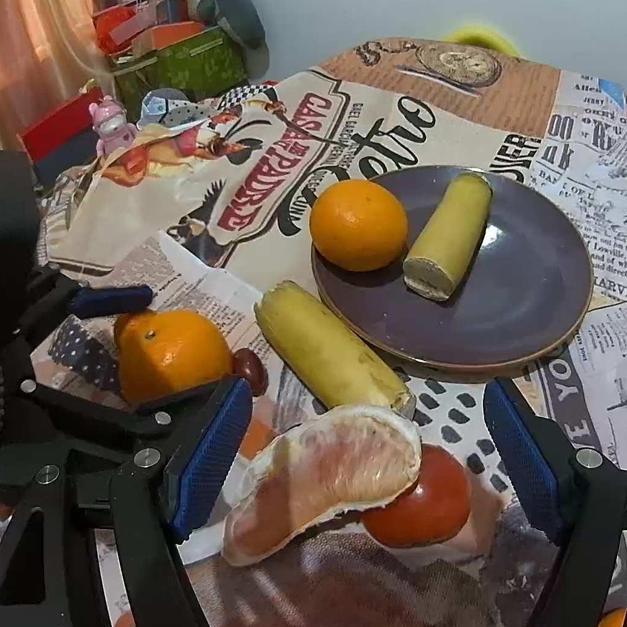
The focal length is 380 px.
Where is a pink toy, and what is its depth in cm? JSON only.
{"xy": [110, 124], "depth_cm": 71.7}
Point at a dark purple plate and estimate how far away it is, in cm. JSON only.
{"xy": [523, 295], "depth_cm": 23.3}
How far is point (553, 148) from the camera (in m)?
0.362
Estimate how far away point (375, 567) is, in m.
0.133
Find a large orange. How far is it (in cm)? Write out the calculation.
Pixel: (357, 224)
Endpoints: (309, 225), (407, 225)
Span in pixels = 407 - 309 = 98 px
Real span ~ 6.1 cm
Distance = focal length * real span / span in pixels = 380 * 6.1 / 98 = 23.7 cm
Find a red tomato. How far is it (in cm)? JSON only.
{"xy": [432, 509], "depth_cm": 12.5}
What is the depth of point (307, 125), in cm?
41.9
